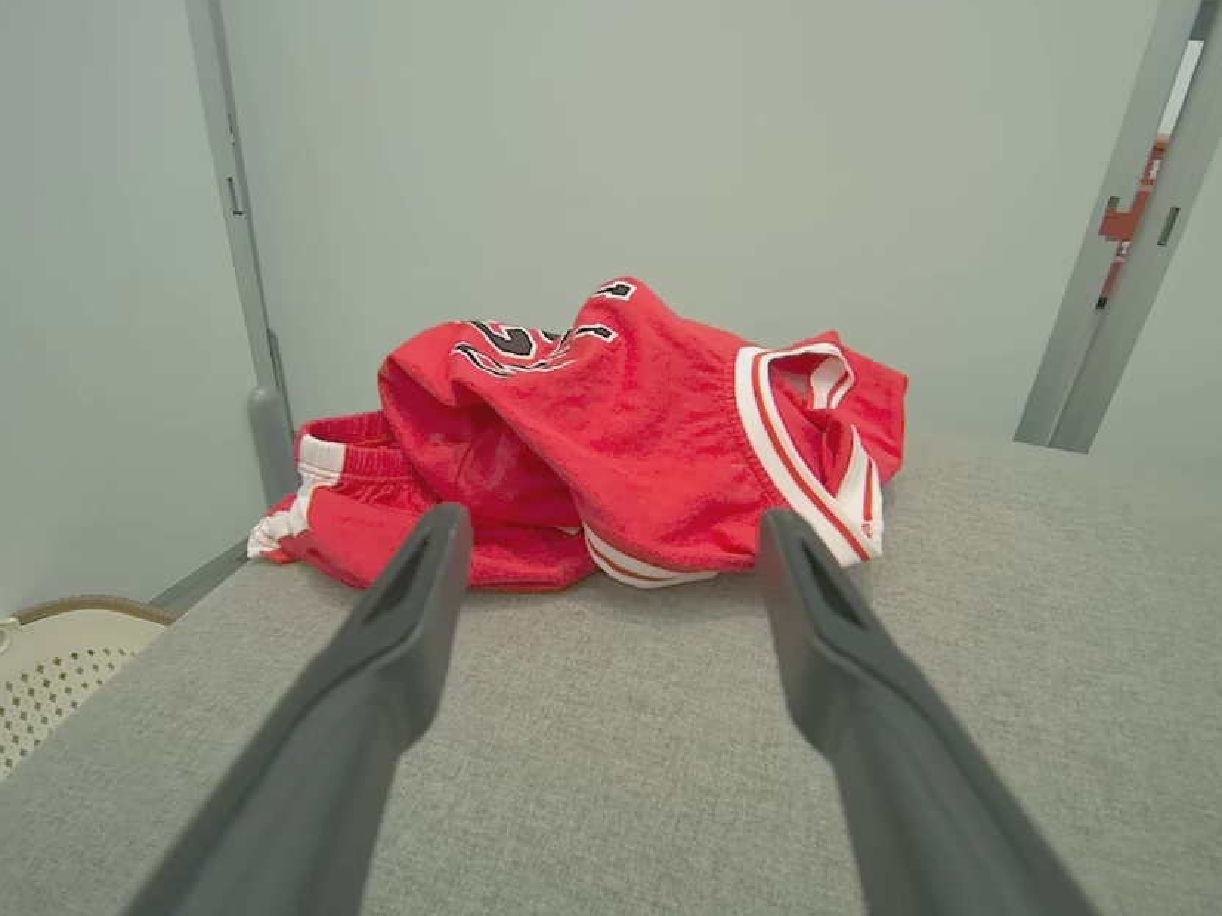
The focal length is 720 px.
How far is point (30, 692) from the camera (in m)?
0.619
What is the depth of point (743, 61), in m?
0.691
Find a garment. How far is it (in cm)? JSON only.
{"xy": [625, 429], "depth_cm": 31.3}
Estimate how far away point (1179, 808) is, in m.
0.233
